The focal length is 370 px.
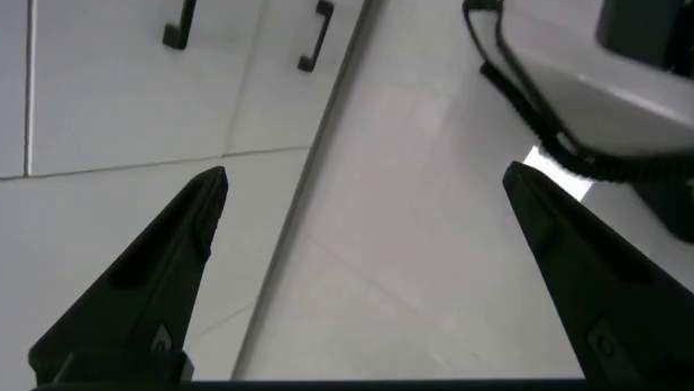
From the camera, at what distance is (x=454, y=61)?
0.622m

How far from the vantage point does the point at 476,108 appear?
617mm

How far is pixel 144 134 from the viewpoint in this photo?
36.8 centimetres

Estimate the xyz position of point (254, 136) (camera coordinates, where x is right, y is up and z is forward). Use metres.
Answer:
(-0.124, 0.078, 0.487)

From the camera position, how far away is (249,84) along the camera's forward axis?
0.439 metres

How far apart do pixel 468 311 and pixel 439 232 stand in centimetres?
15.8

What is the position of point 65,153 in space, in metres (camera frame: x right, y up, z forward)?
(-0.254, 0.038, 0.322)

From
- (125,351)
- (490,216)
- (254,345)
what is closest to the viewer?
(125,351)

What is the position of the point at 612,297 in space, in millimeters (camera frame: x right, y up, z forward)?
(59, -23, 80)

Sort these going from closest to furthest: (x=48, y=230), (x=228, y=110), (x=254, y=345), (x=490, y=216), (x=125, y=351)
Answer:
(x=125, y=351)
(x=48, y=230)
(x=228, y=110)
(x=490, y=216)
(x=254, y=345)

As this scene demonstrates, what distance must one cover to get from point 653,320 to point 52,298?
499 mm

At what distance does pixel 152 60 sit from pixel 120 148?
93mm

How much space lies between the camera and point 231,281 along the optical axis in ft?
2.051

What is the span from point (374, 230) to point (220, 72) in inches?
17.75

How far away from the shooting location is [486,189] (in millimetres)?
628

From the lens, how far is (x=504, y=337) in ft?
2.128

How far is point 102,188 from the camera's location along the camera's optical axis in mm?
365

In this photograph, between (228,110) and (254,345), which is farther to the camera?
(254,345)

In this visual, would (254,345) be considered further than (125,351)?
Yes

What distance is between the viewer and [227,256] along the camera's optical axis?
578 millimetres

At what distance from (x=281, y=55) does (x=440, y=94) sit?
1.017 ft

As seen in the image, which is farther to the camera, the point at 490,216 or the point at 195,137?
the point at 490,216
